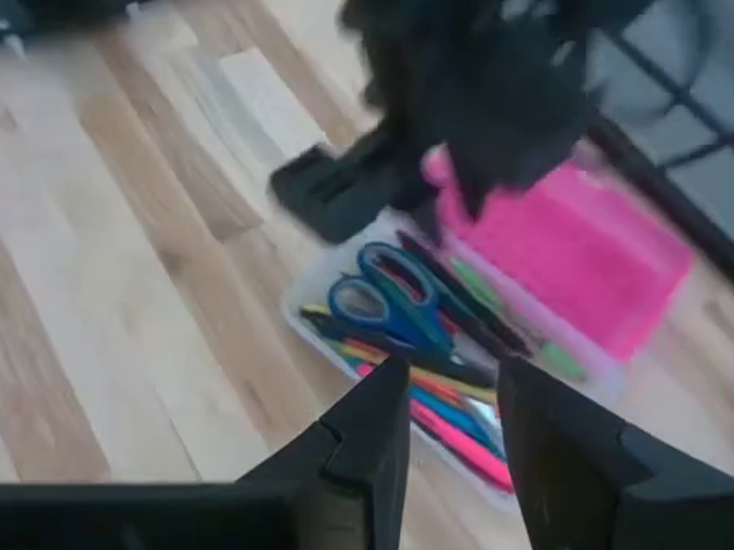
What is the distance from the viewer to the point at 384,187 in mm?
263

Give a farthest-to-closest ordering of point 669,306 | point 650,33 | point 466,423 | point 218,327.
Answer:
1. point 650,33
2. point 669,306
3. point 218,327
4. point 466,423

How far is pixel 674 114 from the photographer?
180.5 centimetres

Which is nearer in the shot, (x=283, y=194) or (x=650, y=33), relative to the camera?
(x=283, y=194)

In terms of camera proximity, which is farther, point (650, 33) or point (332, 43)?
point (650, 33)

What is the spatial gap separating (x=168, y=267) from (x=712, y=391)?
43.5cm

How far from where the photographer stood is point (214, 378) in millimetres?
374

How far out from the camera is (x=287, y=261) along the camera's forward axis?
42.1 centimetres

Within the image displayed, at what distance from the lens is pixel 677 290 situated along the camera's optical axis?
1.312 ft

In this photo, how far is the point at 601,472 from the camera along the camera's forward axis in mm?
60

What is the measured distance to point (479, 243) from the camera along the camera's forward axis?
439 millimetres

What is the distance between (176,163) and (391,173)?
0.860ft

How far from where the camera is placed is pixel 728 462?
371 mm

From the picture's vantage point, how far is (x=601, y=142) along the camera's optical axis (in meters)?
0.50

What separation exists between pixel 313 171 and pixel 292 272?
16.4 cm

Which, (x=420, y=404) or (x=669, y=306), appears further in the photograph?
(x=669, y=306)

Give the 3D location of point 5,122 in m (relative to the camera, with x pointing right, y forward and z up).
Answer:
(-0.302, 0.464, 0.127)

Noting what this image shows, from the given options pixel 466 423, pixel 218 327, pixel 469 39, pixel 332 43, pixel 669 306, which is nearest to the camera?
pixel 469 39

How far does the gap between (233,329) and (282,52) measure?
295mm

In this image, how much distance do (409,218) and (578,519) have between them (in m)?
0.23

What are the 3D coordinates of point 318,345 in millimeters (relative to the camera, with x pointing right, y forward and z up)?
(-33, 368, -49)

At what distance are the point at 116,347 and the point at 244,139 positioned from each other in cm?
20.7

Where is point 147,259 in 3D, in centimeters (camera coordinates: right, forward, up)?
(-16.6, 41.3, 1.2)
